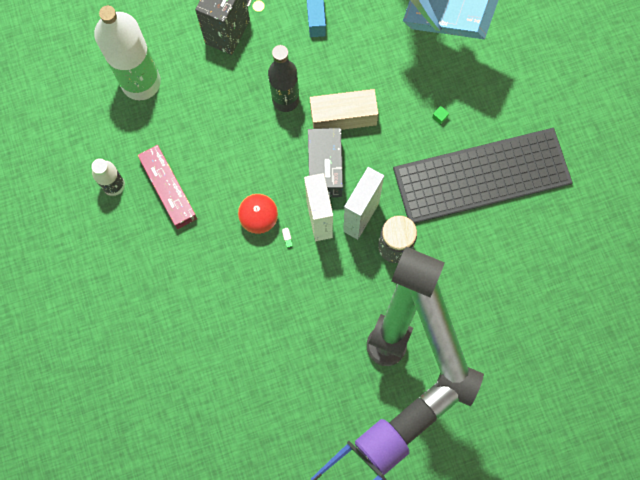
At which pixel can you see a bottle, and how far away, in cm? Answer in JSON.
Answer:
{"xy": [283, 81], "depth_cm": 184.3}

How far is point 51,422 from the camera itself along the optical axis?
1.83 meters

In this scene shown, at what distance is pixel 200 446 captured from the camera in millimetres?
1814

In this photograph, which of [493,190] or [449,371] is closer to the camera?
[449,371]

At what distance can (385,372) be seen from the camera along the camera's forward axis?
1846 mm

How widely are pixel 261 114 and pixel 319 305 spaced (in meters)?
0.44

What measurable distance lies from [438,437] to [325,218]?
1.614ft

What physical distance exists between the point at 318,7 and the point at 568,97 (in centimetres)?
58.0

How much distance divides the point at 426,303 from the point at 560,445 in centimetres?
56.2

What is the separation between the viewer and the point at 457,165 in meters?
1.94

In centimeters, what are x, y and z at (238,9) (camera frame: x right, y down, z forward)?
(-17.2, -48.7, 192.9)

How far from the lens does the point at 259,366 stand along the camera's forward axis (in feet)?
6.08

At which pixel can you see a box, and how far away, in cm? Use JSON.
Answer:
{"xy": [222, 22], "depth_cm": 187.8}

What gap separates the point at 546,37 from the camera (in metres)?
2.02

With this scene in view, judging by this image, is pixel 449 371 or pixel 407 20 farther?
pixel 407 20

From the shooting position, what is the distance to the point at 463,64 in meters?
2.01

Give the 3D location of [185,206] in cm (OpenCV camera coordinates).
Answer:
(-28.0, -7.0, 190.1)

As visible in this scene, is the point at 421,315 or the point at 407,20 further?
the point at 407,20

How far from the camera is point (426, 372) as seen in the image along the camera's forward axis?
1845 millimetres
